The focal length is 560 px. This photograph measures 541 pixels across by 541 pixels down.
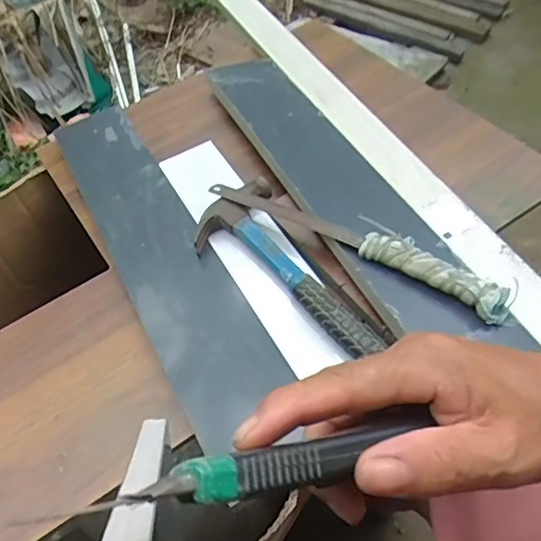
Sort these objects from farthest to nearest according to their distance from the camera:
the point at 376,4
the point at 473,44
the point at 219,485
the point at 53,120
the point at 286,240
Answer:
the point at 376,4 > the point at 473,44 > the point at 53,120 > the point at 286,240 > the point at 219,485

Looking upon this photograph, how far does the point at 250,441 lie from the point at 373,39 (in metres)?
2.19

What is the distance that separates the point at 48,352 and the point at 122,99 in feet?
5.53

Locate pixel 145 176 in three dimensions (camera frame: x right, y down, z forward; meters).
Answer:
(-0.145, -0.109, 0.651)

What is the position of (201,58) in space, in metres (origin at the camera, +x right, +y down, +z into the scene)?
(-0.254, -0.780, 2.064)

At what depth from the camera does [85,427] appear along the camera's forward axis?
0.49 meters

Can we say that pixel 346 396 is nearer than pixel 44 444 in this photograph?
Yes

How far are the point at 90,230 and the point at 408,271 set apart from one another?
353 mm

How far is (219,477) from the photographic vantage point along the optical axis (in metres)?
0.16

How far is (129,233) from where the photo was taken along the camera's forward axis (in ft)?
1.96

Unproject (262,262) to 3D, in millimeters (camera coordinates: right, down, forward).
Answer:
(-7, -8, 543)

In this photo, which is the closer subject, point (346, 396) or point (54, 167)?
point (346, 396)

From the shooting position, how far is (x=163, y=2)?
2.36 m

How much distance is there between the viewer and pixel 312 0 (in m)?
2.29

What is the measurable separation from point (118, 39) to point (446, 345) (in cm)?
231.7

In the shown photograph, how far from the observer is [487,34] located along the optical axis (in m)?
2.14

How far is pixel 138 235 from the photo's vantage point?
0.59 meters

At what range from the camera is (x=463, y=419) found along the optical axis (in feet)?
0.65

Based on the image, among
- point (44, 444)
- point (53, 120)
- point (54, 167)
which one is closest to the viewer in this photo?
point (44, 444)

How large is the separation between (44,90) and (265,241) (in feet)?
5.17

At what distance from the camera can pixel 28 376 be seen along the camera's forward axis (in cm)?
52.3

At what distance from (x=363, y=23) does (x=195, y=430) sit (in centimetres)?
200.0
